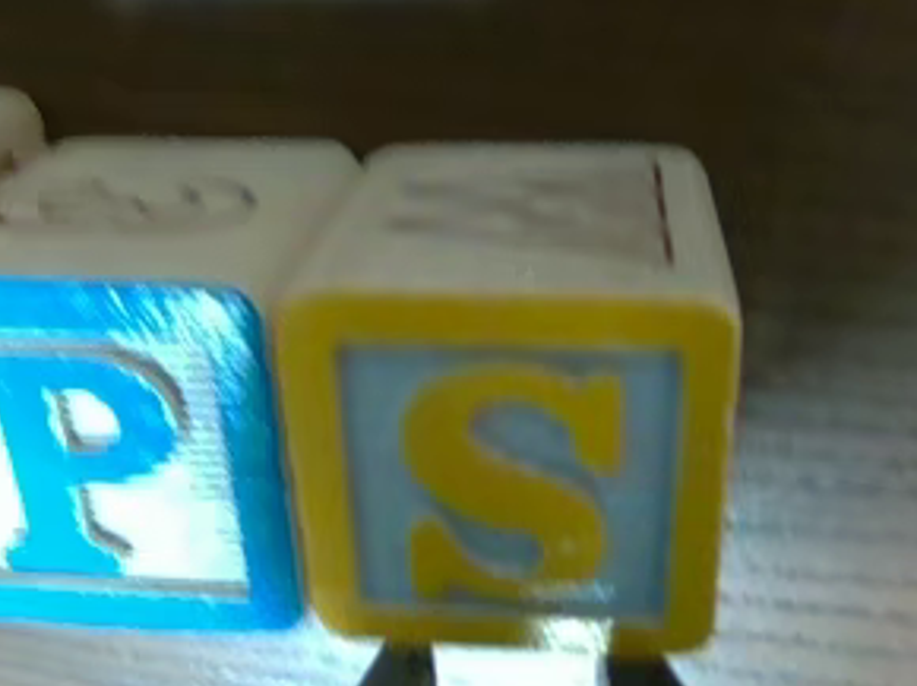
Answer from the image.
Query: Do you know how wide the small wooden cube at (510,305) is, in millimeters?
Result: Approximately 28 millimetres.
